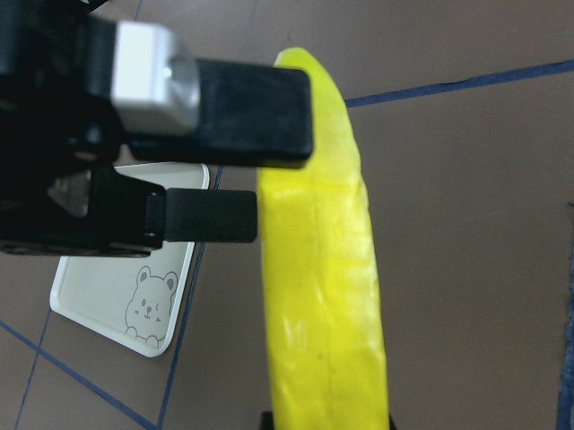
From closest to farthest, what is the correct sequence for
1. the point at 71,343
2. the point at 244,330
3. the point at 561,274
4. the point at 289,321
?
1. the point at 289,321
2. the point at 561,274
3. the point at 244,330
4. the point at 71,343

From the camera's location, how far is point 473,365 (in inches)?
11.75

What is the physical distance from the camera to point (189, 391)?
47.6cm

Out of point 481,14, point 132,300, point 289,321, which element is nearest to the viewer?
point 289,321

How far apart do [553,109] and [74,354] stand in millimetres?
715

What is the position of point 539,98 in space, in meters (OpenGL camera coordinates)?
(0.193, 0.088, -0.317)

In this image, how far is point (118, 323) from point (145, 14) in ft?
2.037

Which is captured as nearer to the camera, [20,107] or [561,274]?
[20,107]

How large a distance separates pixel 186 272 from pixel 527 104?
0.414 metres

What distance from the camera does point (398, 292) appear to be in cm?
34.8

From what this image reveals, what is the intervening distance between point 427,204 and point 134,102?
0.314 metres

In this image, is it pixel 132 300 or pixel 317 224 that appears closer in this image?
pixel 317 224

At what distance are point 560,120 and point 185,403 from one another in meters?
0.461

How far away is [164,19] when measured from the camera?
0.784 m

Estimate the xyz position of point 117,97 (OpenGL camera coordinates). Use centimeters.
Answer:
(-3.0, 2.1, -7.4)

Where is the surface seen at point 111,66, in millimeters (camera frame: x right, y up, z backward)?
(-32, 26, -74)

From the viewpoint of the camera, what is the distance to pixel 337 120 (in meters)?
0.128

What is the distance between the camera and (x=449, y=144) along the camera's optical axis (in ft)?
1.162

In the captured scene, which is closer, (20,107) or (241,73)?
(20,107)

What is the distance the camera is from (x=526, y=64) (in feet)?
1.085

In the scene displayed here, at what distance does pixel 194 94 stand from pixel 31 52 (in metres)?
0.028

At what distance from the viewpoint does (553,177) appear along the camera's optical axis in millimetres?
297

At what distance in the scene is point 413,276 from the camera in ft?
1.129
